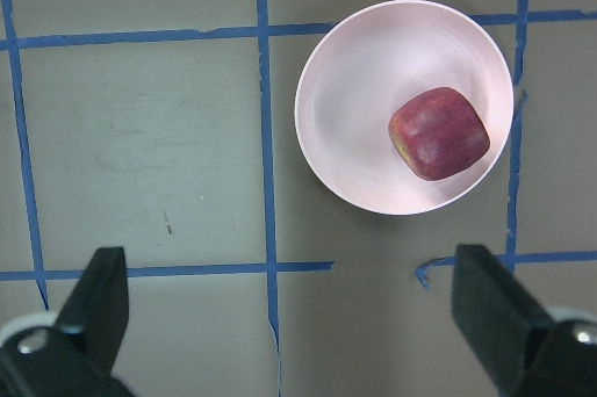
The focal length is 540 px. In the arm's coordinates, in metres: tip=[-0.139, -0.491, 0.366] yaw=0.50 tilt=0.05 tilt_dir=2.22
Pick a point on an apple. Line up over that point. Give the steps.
Apple: pixel (439, 134)
Going straight down, the gripper lands at: (273, 107)
Offset right in the image ≈ 0.132 m
Offset up in the image ≈ -0.014 m
Image right, in the arm's axes = (cos(yaw), sin(yaw)) = (cos(0.50), sin(0.50)) = (0.878, 0.479)
Image up, in the arm's axes = (-sin(yaw), cos(yaw)) = (-0.479, 0.878)
Move = offset right × image right + offset up × image up = 0.132 × (0.878, 0.479) + (-0.014) × (-0.479, 0.878) = (0.123, 0.051) m
Target = tip + move = (-0.139, -0.491) + (0.123, 0.051) = (-0.016, -0.440) m
Distance to move = √(0.123² + 0.051²) = 0.133 m
Lined up before moving (within 0.02 m)? 0.133 ≥ 0.02, so no
